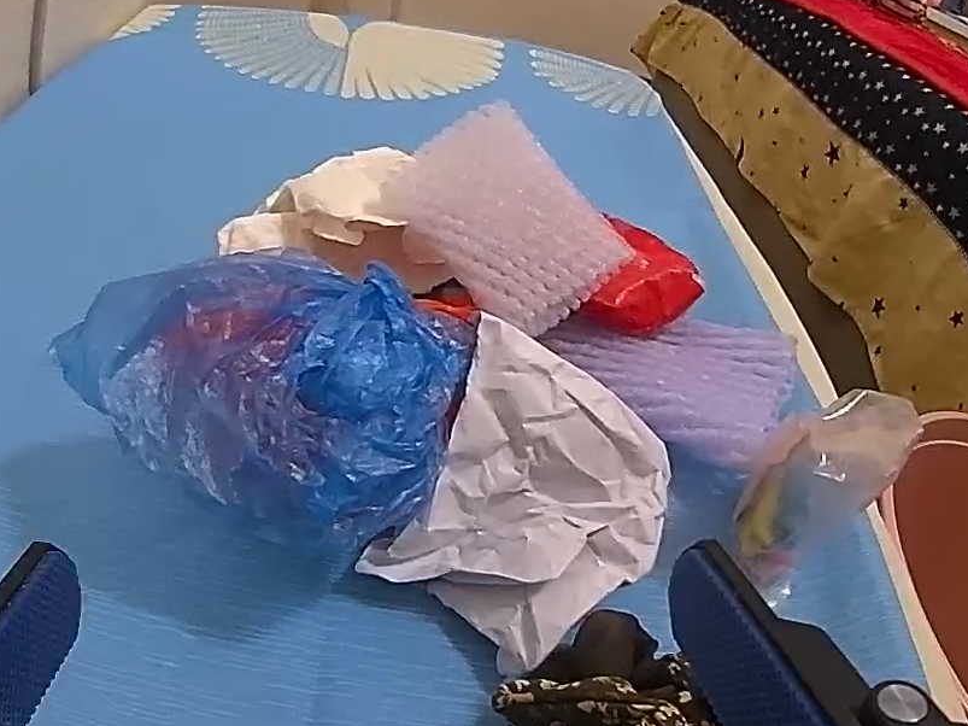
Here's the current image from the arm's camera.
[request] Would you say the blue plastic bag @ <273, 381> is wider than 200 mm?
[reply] No.
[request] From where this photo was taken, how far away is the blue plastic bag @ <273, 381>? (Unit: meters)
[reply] I'd say 0.18 m.
